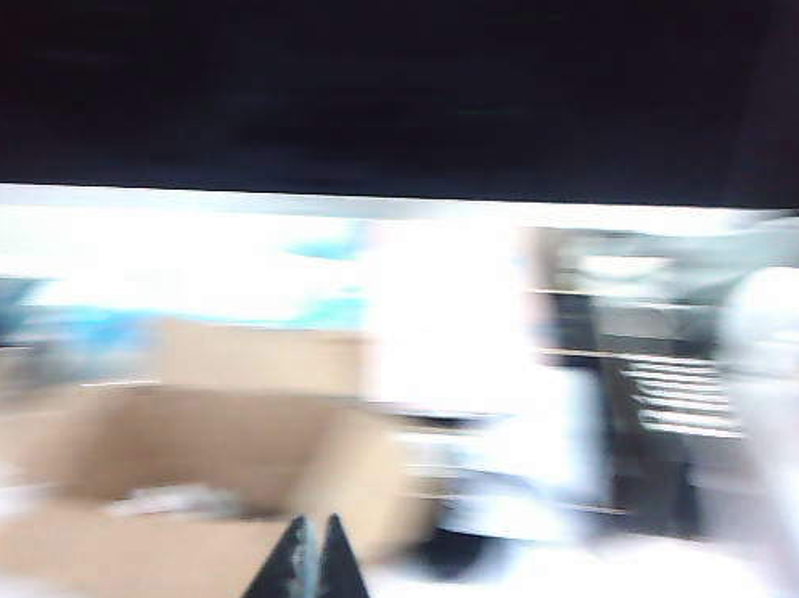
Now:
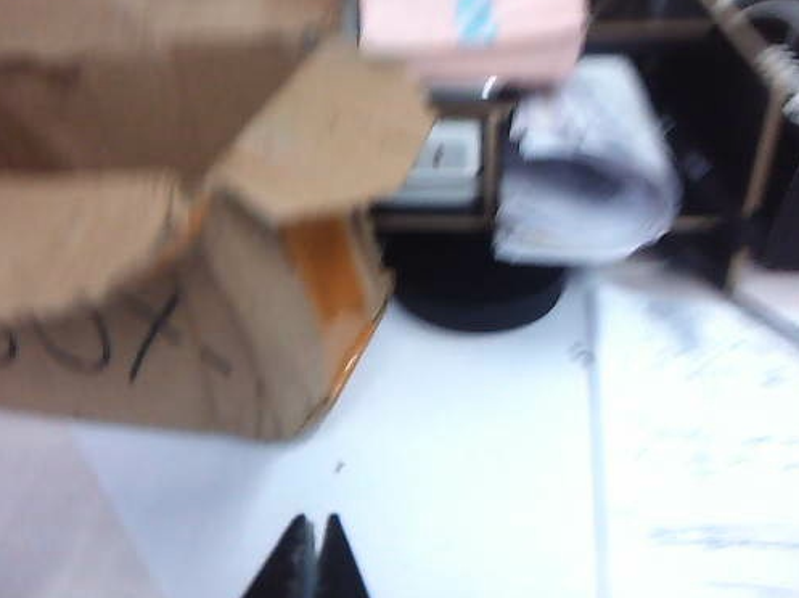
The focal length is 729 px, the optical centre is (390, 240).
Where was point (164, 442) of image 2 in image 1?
out of view
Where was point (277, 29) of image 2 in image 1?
[325, 381]
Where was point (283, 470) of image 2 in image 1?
out of view
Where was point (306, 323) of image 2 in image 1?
hidden
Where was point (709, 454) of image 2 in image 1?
out of view
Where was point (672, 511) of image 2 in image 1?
out of view
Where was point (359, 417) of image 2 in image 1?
out of view
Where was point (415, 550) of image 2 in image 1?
out of view
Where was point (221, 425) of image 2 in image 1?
out of view
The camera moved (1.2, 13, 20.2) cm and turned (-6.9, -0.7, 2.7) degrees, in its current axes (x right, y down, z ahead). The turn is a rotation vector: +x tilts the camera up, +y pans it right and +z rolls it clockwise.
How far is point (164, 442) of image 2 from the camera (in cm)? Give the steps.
Same point in image 1: out of view, so can't triangulate
Depth ≈ 32.5 cm
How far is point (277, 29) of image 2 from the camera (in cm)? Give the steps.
Same point in image 1: (325, 381)
Lens distortion: small
Corrected for the turn = (325, 381) rotated by (6.9, 0.7, -2.7) degrees = (339, 294)
Disparity in y = 294 - 29 = 265 px
Pixels from centre = 294 - 240 = 54 px
Depth = (focal length × move down - pixels from centre × move ahead) / disparity = (729 × 13 - 54 × 20.2) / 265 = (9477 - 1090.8) / 265 = 8386.2 / 265 = 31.6 cm
